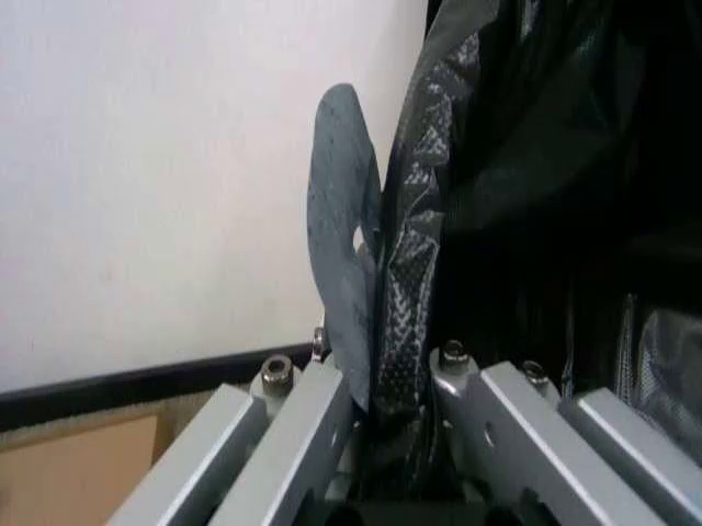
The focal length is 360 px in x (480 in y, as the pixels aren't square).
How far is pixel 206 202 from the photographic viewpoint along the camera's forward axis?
0.388 meters

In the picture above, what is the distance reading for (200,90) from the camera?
1.079 feet

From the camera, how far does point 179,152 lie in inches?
13.95

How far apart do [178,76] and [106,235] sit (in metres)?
0.164

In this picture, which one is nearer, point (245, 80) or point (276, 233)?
point (245, 80)

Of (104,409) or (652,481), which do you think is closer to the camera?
(652,481)

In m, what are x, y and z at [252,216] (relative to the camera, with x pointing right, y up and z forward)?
(-0.110, 0.045, 0.410)

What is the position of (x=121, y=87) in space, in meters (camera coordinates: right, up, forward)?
(-0.203, 0.122, 0.314)

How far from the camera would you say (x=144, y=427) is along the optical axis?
17.34 inches

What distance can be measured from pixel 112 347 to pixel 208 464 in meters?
0.497

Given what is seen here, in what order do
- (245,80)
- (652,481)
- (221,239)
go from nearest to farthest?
(652,481) < (245,80) < (221,239)

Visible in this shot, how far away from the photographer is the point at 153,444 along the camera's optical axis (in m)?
0.430

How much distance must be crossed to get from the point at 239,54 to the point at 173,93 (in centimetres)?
6.7

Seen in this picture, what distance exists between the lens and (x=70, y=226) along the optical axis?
0.369 meters

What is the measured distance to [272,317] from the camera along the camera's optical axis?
0.503 meters

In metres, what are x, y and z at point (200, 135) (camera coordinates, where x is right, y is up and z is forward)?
(-0.147, 0.099, 0.350)

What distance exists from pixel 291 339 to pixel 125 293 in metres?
0.221

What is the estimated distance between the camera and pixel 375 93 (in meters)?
0.367

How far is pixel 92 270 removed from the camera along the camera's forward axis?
402mm

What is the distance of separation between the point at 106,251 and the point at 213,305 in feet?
0.421

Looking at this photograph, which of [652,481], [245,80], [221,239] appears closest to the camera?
[652,481]

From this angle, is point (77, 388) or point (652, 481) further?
point (77, 388)

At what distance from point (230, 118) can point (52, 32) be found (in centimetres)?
14.4
